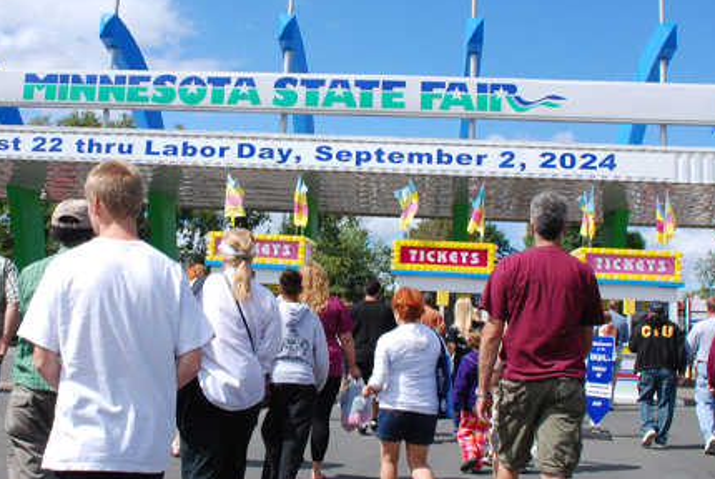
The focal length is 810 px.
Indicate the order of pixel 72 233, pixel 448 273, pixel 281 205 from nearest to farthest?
pixel 72 233, pixel 448 273, pixel 281 205

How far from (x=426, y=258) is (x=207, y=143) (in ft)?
17.8

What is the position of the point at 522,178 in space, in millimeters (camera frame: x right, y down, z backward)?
(3575, -1333, -17802)

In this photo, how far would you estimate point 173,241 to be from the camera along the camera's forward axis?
74.5ft

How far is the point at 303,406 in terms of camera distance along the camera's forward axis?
19.9 feet

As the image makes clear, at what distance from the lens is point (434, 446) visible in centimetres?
997

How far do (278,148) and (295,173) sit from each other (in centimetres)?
140

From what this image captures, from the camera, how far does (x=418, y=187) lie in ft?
66.8

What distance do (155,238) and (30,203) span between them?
4.22 meters

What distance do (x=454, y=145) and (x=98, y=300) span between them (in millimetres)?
15175

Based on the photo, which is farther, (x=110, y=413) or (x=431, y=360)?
(x=431, y=360)

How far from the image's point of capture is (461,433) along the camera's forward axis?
8404 mm

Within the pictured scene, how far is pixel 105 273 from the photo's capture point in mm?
2775

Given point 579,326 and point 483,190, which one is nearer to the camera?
point 579,326

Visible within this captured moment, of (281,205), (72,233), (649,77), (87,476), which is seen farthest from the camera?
(281,205)

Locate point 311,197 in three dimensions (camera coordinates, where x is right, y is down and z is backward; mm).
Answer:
(-1247, -1153, -21832)

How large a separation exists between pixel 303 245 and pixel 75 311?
14271 millimetres

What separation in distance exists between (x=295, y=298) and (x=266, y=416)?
90 centimetres

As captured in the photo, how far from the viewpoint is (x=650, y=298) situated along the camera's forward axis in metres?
17.5

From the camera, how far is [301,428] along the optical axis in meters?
6.03

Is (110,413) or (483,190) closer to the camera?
(110,413)

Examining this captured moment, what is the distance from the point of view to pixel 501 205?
23727 mm

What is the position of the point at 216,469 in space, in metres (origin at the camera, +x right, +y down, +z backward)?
(-0.77, 1.25, -4.46)
